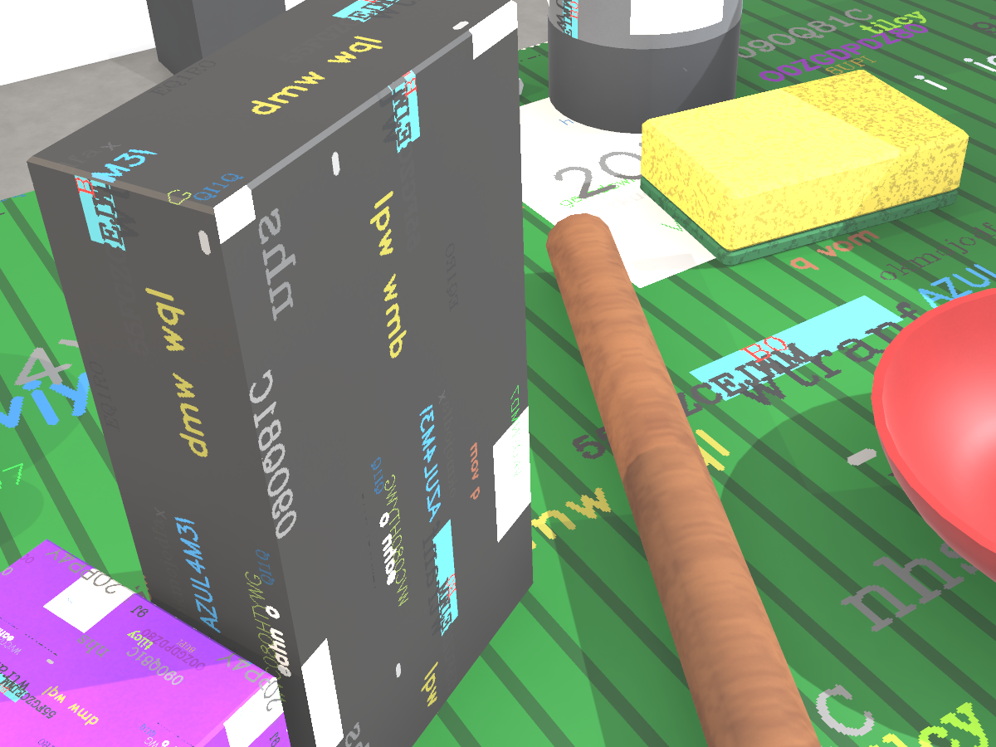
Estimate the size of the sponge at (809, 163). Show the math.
True size ≈ 12.1 cm
Opposite edges: (654, 200), (960, 128)
Apparent size = √((960 - 654)² + (200 - 128)²) = 314 px
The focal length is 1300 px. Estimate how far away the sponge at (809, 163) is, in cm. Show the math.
Depth = focal length · true size / apparent size = 1300 · 12.1 / 314 = 50.1 cm
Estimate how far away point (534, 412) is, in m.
0.428
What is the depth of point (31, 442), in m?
0.425
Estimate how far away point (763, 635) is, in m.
0.318
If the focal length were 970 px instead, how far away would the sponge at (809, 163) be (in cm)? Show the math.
Depth = focal length · true size / apparent size = 970 · 12.1 / 314 = 37.4 cm
